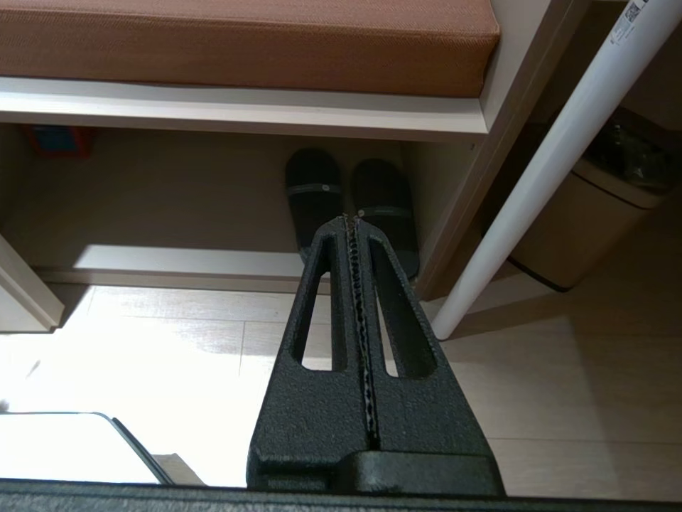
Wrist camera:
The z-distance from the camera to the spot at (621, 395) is 85.2 centimetres.
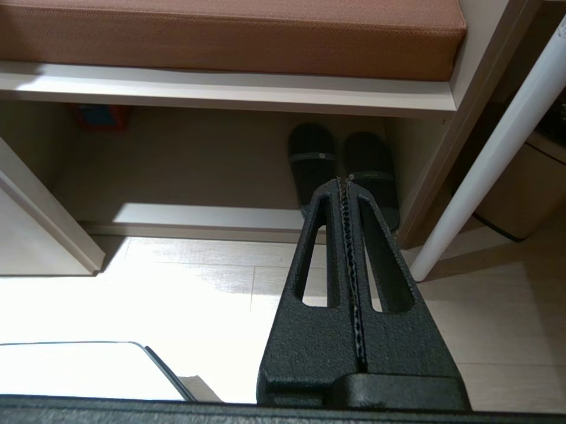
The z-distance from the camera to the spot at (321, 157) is 89.0 centimetres.
